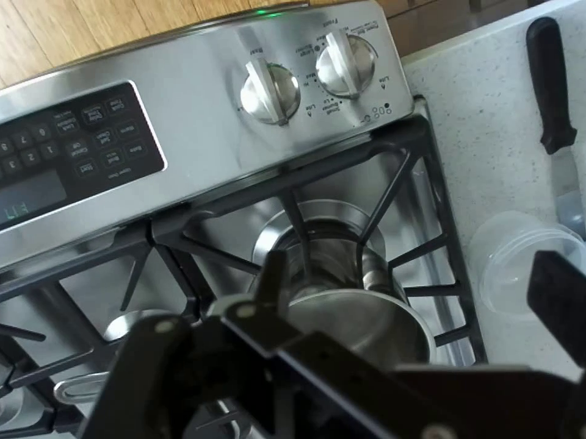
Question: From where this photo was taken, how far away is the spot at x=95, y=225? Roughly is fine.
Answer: 43 cm.

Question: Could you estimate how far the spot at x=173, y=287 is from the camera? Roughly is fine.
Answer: 53 cm.

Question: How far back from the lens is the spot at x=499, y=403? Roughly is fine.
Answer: 8 cm.

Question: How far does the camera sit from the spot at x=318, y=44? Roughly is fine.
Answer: 39 cm.

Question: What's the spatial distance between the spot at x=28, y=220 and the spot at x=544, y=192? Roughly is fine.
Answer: 53 cm.

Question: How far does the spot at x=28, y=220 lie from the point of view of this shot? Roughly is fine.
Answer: 43 cm.

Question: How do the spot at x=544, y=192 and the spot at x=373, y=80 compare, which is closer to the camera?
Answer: The spot at x=373, y=80.

